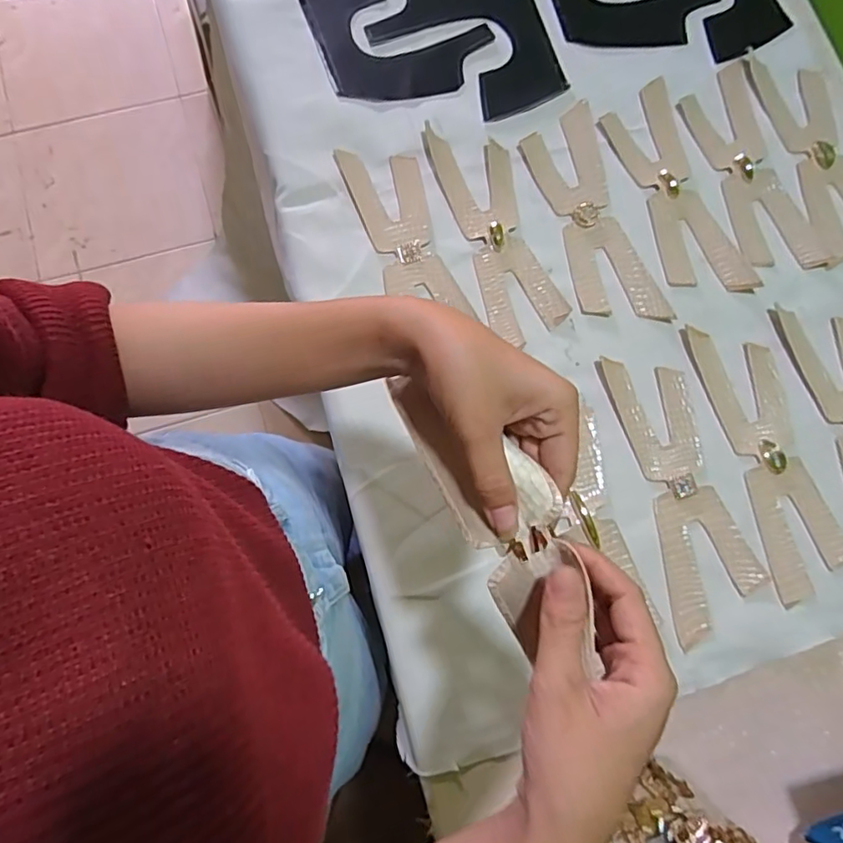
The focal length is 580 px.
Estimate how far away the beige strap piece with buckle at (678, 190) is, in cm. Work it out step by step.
Edge pixels: (645, 86), (745, 292)
True span: about 22.4 cm
Span in pixels = sqrt((745 - 645)^2 + (292 - 86)^2) = 229 px
Distance from the camera = focal length * true span / span in pixels = 580 * 22.4 / 229 = 56.7 cm
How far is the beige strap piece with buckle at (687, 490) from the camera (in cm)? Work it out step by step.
Edge pixels: (604, 358), (691, 649)
True span: about 26.1 cm
Span in pixels = sqrt((691 - 604)^2 + (649 - 358)^2) = 304 px
Distance from the camera = focal length * true span / span in pixels = 580 * 26.1 / 304 = 49.8 cm
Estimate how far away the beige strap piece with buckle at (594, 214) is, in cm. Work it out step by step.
Edge pixels: (579, 101), (670, 323)
True span: about 23.1 cm
Span in pixels = sqrt((670 - 579)^2 + (323 - 101)^2) = 240 px
Distance from the camera = focal length * true span / span in pixels = 580 * 23.1 / 240 = 55.8 cm
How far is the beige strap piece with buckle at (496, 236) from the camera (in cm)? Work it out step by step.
Edge pixels: (430, 126), (519, 348)
True span: about 22.8 cm
Span in pixels = sqrt((519 - 430)^2 + (348 - 126)^2) = 239 px
Distance from the camera = focal length * true span / span in pixels = 580 * 22.8 / 239 = 55.3 cm
